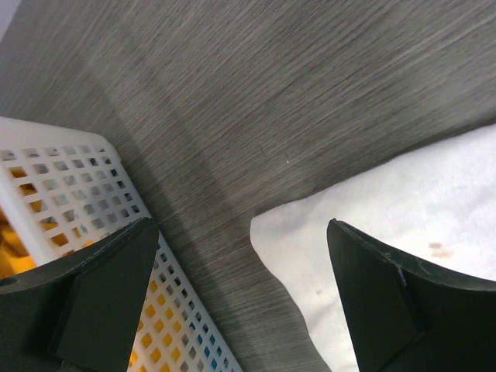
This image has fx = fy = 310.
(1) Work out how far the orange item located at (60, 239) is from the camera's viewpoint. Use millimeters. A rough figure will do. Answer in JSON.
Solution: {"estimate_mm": 158}
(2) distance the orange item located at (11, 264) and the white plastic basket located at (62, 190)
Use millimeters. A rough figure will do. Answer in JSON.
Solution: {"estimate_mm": 66}
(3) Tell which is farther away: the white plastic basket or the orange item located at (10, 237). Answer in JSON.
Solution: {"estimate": "orange item"}
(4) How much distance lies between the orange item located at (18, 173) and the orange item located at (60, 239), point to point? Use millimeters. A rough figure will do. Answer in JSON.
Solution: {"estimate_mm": 42}
